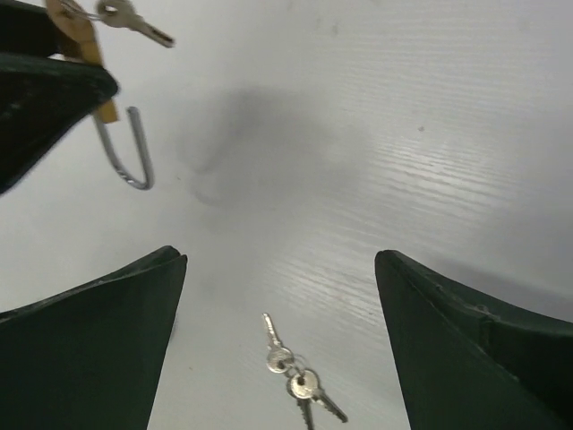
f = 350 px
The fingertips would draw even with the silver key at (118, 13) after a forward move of 10 cm.
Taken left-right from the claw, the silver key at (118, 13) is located 8 cm left.
